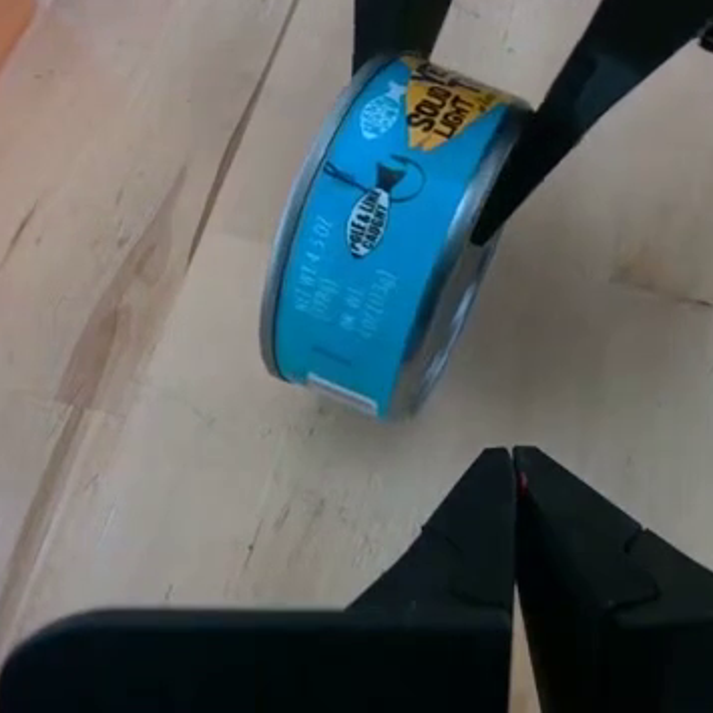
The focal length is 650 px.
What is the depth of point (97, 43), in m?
0.232
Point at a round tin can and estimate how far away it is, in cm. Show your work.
Position in the image: (378, 264)
Endpoints: (324, 391), (451, 73)
Span in the image = √((451 − 324)² + (391 − 73)²) = 342 px
Real span ≈ 7.1 cm
Depth = focal length × real span ÷ span in the image = 650 × 7.1 ÷ 342 = 13.5 cm
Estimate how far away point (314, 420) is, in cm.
18.8
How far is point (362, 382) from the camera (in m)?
0.134
